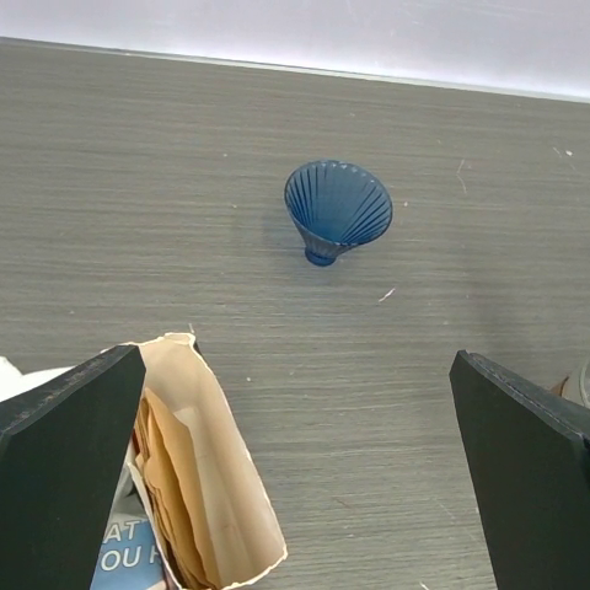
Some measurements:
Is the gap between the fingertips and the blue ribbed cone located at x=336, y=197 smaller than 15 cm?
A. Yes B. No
B

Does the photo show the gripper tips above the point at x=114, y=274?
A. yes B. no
B

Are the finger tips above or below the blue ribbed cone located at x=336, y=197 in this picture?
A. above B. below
B

